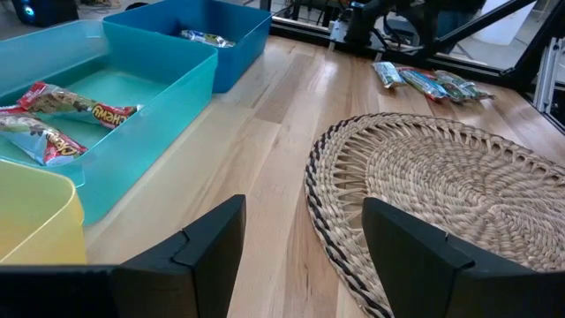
Starting from the current fingertip position, how should the arm move in the gripper frame to reach the yellow bin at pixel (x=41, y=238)? Answer in a sentence.
The yellow bin is 5.0 inches to the left, 1.0 inches down and 0.8 inches forward.
